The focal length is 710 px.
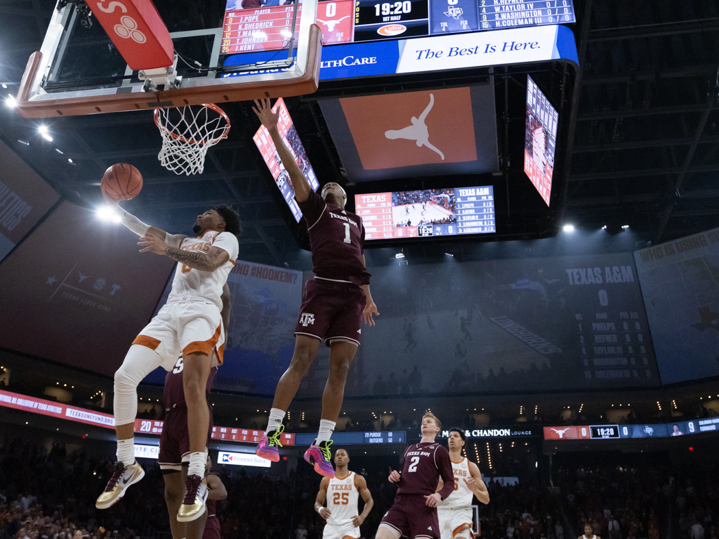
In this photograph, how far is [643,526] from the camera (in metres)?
22.1

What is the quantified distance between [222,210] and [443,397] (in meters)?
20.4

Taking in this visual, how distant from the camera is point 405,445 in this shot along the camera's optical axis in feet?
87.9

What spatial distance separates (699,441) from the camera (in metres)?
25.9

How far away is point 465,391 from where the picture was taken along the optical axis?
24481mm

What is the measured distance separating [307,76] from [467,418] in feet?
73.1

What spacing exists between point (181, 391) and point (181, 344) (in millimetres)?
944

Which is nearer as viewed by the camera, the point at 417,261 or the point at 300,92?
the point at 300,92

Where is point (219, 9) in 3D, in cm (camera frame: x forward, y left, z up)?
(1209, 240, 449)

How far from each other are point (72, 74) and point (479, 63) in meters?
4.72

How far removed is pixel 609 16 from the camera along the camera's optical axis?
14.3 meters

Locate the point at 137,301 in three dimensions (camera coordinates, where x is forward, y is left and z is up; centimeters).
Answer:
(2227, 676, -94)

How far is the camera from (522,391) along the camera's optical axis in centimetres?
2383

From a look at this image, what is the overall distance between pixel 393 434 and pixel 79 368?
10.5 metres

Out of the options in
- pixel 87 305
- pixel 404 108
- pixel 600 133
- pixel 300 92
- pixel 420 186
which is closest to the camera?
pixel 300 92

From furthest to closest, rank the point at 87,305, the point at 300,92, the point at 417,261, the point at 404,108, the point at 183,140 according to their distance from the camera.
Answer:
the point at 417,261
the point at 87,305
the point at 404,108
the point at 183,140
the point at 300,92

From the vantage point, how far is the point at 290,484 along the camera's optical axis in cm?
2642

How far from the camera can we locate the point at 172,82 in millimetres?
5637

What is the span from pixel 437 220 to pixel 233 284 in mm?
12420

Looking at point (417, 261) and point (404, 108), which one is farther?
point (417, 261)

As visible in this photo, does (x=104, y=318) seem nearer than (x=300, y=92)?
No

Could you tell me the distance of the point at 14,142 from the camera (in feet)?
53.4

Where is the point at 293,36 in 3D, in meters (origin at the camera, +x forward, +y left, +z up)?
(5.77, 0.54, 1.93)
